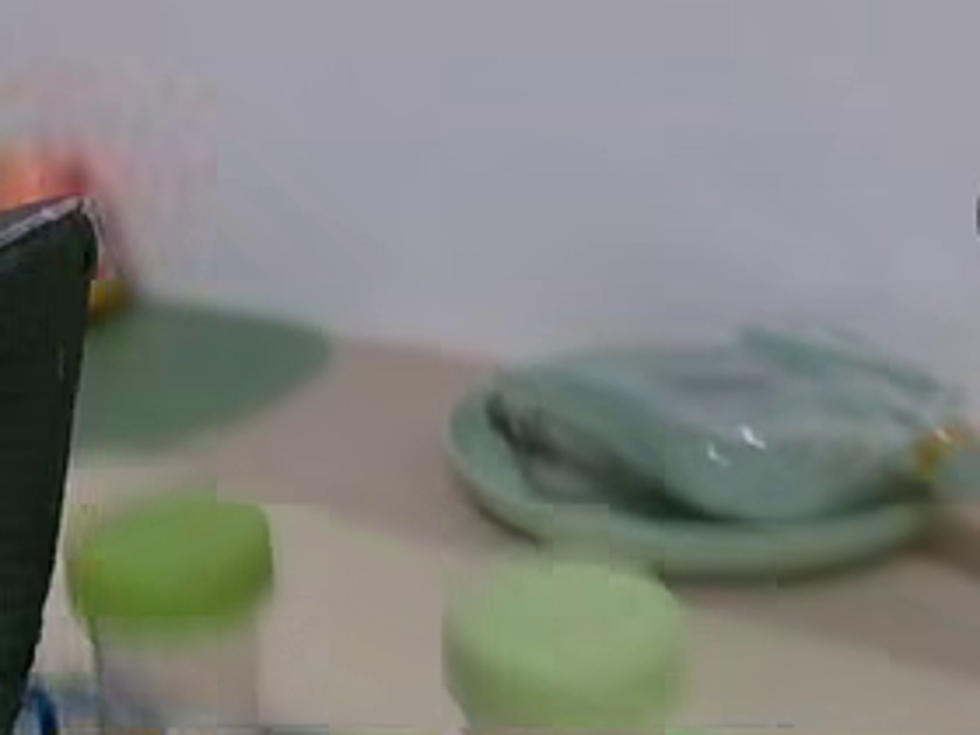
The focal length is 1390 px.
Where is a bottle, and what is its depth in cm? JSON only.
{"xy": [173, 575], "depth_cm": 21.9}
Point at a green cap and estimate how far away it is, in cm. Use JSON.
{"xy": [568, 645], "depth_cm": 19.3}
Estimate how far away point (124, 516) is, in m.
0.236
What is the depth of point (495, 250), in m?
0.661
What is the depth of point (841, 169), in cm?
57.5
